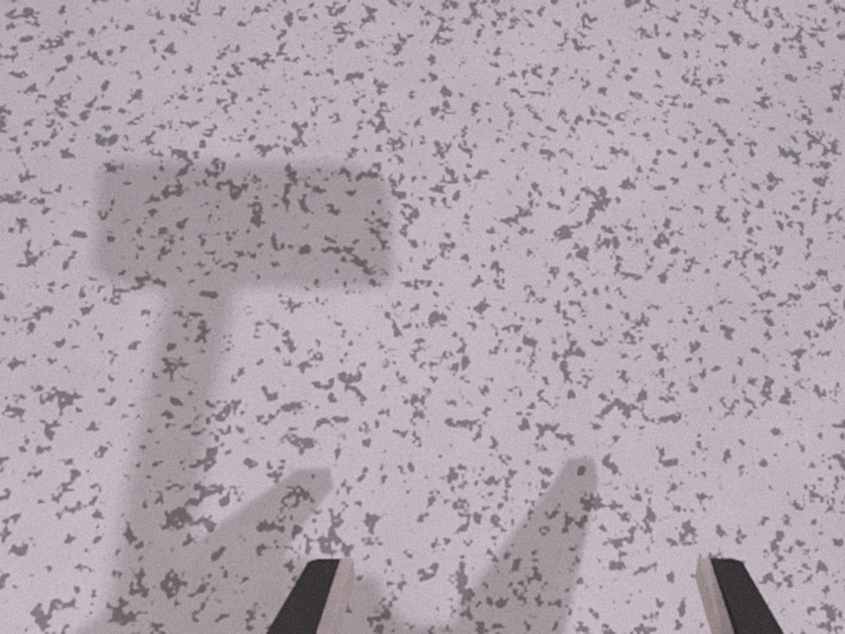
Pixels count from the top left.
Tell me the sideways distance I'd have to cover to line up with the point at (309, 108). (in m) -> left by 0.064 m
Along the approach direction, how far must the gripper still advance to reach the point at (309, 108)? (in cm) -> approx. 12.1 cm
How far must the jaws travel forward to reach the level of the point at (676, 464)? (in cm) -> approx. 6.4 cm
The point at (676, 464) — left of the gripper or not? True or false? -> false
